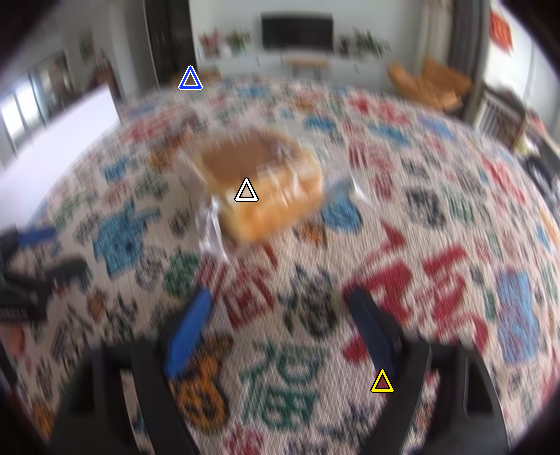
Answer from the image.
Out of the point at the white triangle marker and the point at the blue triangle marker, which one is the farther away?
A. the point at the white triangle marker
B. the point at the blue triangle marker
B.
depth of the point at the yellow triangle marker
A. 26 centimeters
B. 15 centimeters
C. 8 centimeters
C.
